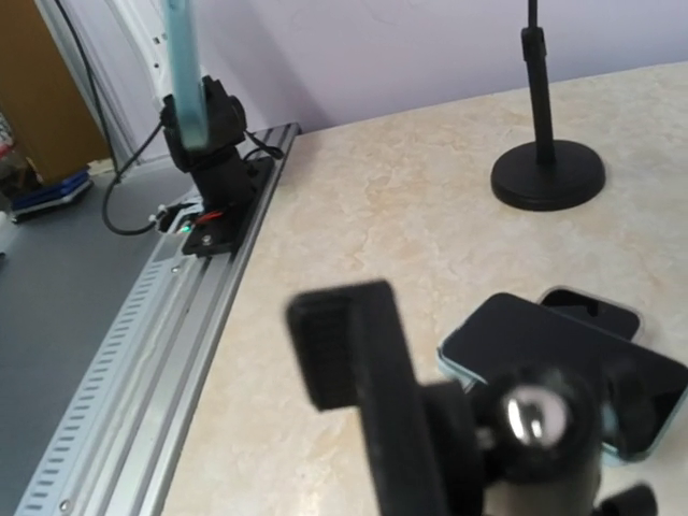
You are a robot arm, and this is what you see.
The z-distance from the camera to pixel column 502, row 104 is 680 mm.
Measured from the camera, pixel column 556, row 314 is 341 mm away.
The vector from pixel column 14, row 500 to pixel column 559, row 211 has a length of 526 mm.
